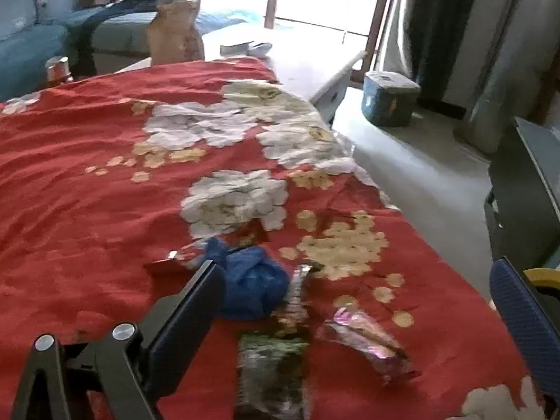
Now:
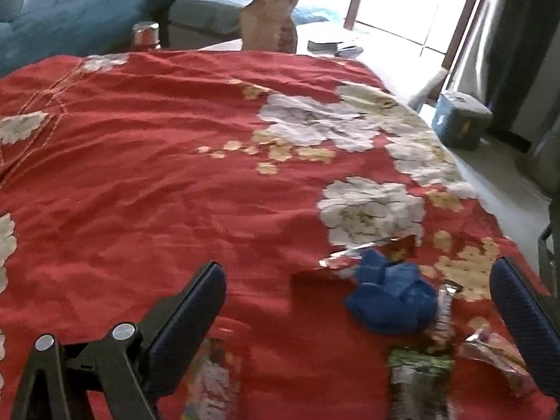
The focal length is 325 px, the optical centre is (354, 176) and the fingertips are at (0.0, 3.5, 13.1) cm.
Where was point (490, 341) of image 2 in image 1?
[352, 321]
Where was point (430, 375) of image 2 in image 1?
[273, 359]
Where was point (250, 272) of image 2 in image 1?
[119, 272]
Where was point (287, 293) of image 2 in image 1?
[148, 288]
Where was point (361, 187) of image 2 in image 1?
[225, 180]
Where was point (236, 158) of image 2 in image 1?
[117, 172]
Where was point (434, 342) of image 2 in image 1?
[283, 325]
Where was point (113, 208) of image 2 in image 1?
[19, 235]
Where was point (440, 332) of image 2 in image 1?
[291, 314]
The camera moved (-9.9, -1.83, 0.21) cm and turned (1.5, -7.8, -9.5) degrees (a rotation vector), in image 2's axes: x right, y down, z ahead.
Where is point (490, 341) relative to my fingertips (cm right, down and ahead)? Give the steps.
Match in image 1: (352, 321)
Lens distortion: too large to triangulate
Depth ~ 21.8 cm
Right of the camera ~ 10.9 cm
Down from the camera ~ 13.1 cm
From the fingertips = (right, down, depth) - fingertips = (10.9, 13.1, 21.8) - (0.0, 3.5, 13.1) = (10.9, 9.6, 8.7) cm
Is that point where the fingertips would close? no
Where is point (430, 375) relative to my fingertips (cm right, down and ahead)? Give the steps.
Match in image 1: (273, 359)
Lens distortion: too large to triangulate
Depth ~ 18.6 cm
Right of the camera ~ 5.2 cm
Down from the camera ~ 13.5 cm
From the fingertips = (right, down, depth) - fingertips = (5.2, 13.5, 18.6) - (0.0, 3.5, 13.1) = (5.2, 10.0, 5.5) cm
Is that point where the fingertips would close? no
